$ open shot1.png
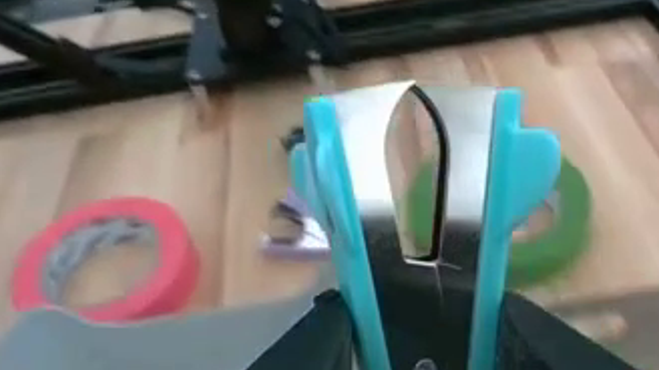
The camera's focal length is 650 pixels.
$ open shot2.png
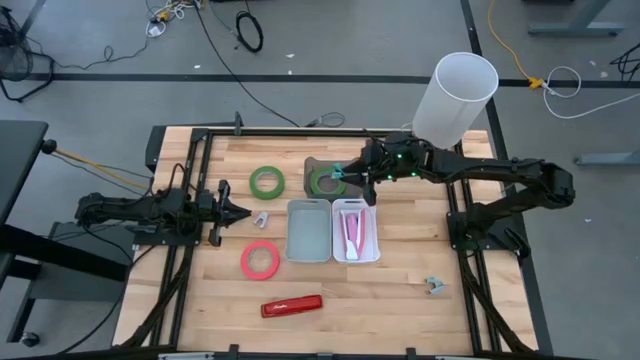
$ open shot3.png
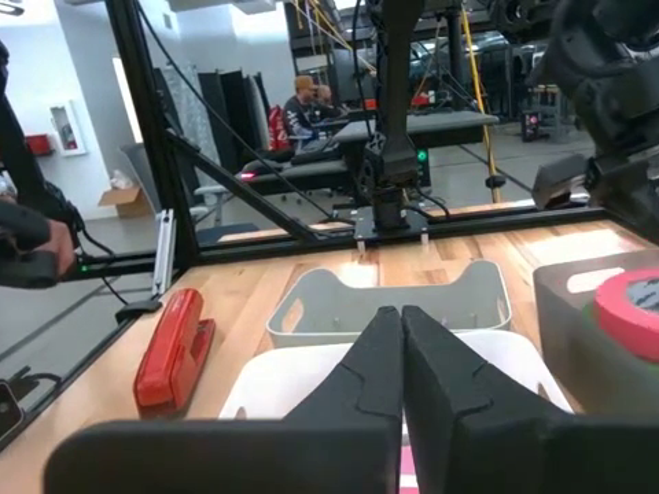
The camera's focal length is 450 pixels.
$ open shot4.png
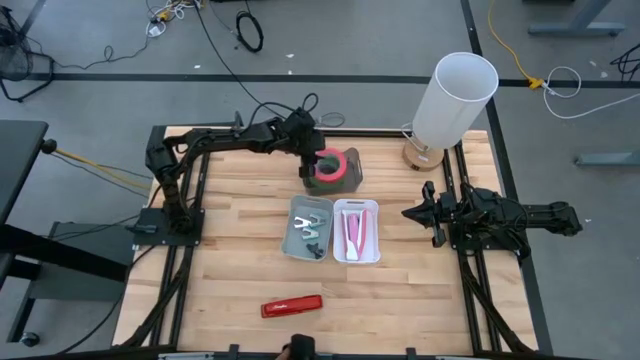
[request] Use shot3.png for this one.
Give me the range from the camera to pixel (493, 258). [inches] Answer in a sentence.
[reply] Measured from the camera, pixel (493, 258) is 24.9in away.
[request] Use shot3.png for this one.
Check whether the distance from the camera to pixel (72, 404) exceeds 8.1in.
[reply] yes
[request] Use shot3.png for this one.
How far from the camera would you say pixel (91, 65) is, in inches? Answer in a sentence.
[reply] Pixel (91, 65) lies at roughly 184.7in from the camera.
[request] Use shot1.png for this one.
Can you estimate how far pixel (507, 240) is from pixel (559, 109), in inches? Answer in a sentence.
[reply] In the real scene, pixel (559, 109) and pixel (507, 240) are separated by 17.7in, point to point.
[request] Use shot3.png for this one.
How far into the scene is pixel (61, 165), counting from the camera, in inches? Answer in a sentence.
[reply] The distance between the camera and pixel (61, 165) comes out to 189.4in.
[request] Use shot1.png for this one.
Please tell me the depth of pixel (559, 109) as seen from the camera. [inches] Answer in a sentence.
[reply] Pixel (559, 109) appears at a camera distance of 20.2in.
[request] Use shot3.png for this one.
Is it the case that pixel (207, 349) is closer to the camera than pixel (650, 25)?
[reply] no
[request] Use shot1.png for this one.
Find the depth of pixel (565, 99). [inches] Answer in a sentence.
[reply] Measured from the camera, pixel (565, 99) is 20.5in away.
